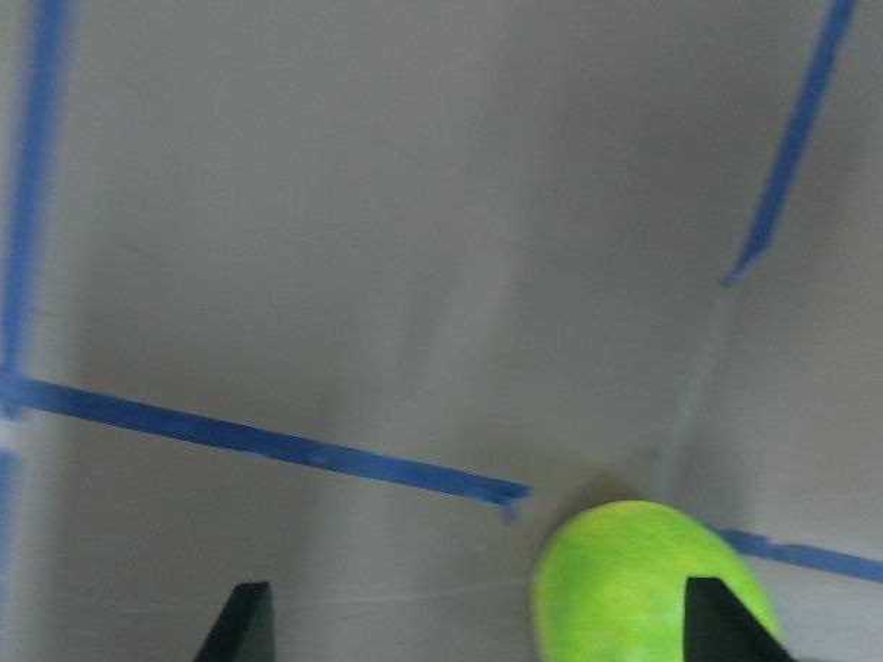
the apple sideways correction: 0.052 metres right
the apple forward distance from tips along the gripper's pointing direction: 0.067 metres
